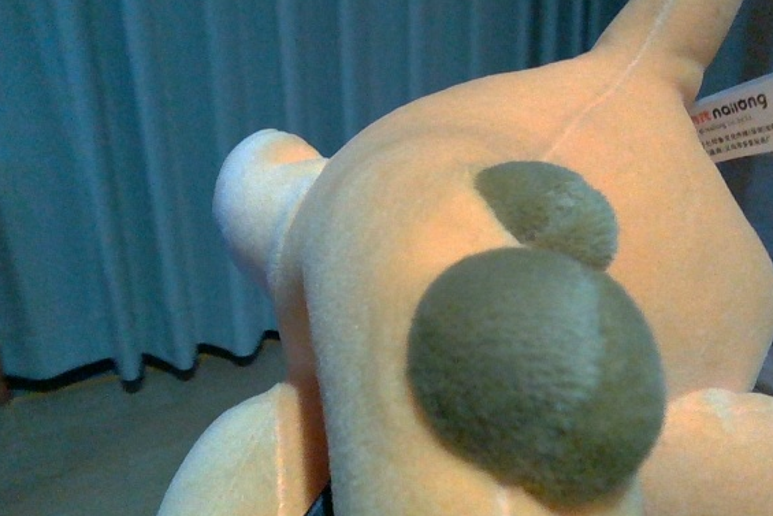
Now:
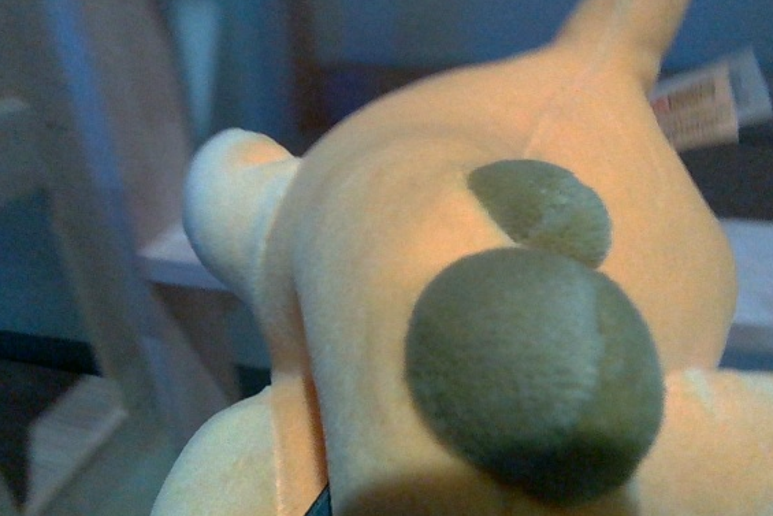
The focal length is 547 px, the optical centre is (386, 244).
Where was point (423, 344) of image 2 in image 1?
on the gripper
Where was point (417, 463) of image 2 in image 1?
moved
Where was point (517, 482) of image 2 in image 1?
on the gripper
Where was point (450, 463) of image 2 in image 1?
moved
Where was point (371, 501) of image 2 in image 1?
on the gripper
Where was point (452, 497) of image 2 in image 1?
moved
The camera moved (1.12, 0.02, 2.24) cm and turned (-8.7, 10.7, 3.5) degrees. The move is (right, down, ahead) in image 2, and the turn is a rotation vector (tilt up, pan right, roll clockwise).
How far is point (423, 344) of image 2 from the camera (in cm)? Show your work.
Same point in image 1: it moves with the camera, so can't triangulate
Depth: about 5.2 cm
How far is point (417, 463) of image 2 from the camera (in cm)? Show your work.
Same point in image 1: it moved, so can't triangulate
Depth: about 5.3 cm
